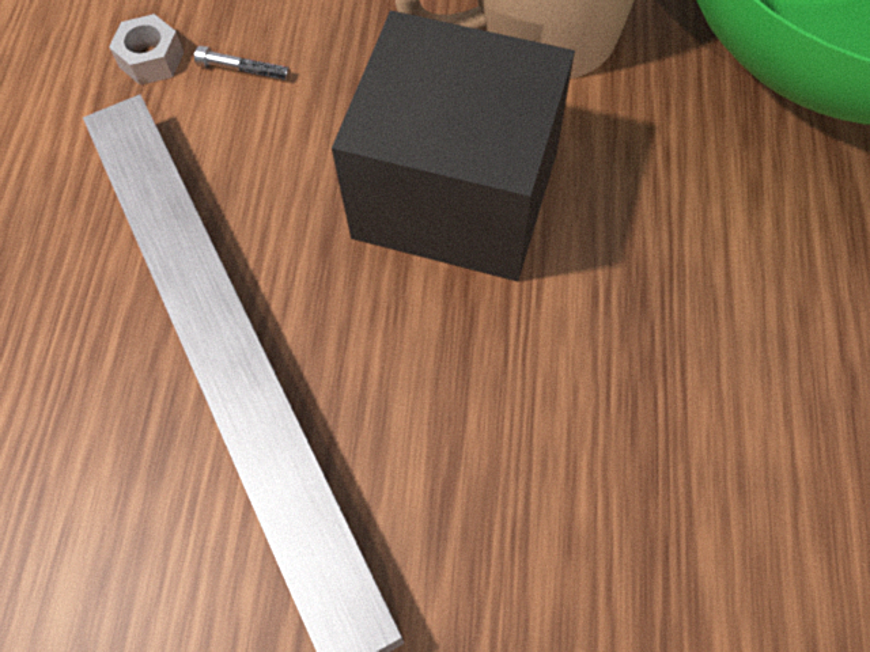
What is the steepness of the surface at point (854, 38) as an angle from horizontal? around 0 deg
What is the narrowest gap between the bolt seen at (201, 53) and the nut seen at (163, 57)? around 0.9 centimeters
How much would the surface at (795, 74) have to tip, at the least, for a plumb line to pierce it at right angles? around 76 deg
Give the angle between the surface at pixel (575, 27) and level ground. around 86 deg
